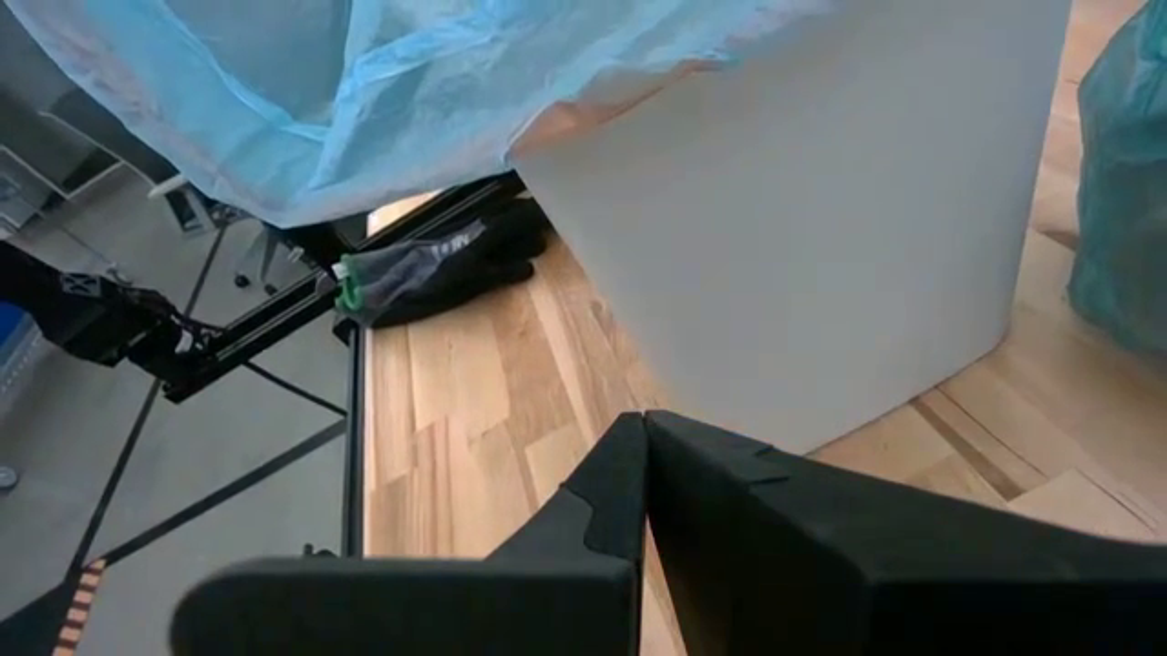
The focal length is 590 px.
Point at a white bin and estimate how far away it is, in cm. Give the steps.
Pixel: (788, 212)
Edge pixels: (624, 324), (1045, 119)
Apparent span = √((1045 − 624)² + (324 − 119)²) = 468 px
True span ≈ 18.1 cm
Distance from the camera = focal length × true span ÷ apparent span = 590 × 18.1 ÷ 468 = 22.8 cm
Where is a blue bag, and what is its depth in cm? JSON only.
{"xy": [1120, 263], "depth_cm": 25.1}
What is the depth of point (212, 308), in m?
3.053
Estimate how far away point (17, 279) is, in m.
0.608
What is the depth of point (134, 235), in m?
4.324
